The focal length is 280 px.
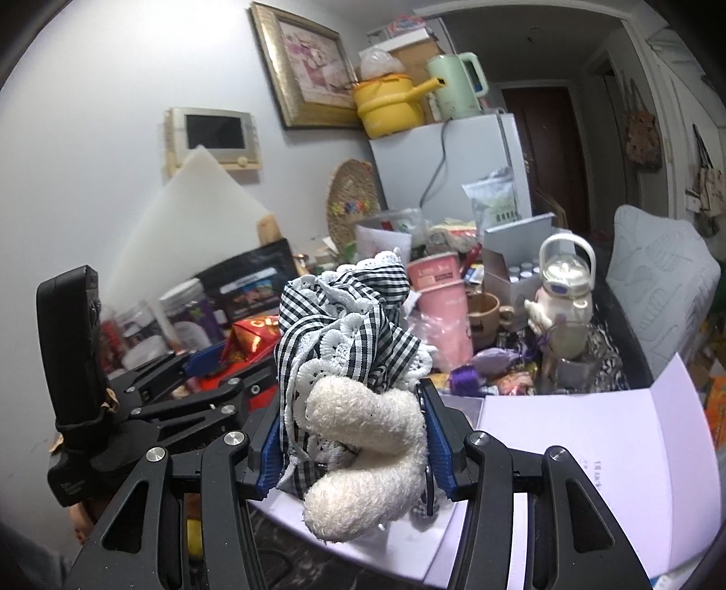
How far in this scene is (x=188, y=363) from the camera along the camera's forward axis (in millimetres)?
177

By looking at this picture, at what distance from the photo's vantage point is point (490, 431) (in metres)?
0.250

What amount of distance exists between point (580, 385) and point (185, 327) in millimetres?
464

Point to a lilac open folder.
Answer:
(590, 454)

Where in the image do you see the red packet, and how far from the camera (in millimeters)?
[254,336], 174 millimeters

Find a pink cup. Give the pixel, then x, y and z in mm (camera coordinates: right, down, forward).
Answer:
(440, 309), at (119, 0, 389)

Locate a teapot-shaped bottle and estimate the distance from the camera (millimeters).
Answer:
(563,290), 311 millimeters

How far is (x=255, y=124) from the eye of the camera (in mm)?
533

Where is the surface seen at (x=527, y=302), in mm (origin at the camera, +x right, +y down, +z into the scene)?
(281, -11, 399)

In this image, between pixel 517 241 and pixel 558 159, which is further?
pixel 558 159

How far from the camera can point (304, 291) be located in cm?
11.9

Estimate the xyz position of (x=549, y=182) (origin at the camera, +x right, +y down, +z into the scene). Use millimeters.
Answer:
(2400, -1588, 2609)

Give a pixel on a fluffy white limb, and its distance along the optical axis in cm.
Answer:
[363,495], 6.2 cm

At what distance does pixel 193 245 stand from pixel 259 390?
414 mm

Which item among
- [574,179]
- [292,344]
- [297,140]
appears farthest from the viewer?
[574,179]

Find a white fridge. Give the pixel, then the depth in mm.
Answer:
[453,167], 781 mm

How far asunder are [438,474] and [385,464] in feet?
0.060

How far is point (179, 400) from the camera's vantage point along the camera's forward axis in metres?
0.119

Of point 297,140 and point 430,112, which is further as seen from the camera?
point 430,112

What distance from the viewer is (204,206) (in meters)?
0.451

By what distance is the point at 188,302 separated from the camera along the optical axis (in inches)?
11.07

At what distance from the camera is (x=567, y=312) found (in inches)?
12.48

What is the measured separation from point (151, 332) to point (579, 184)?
4003mm
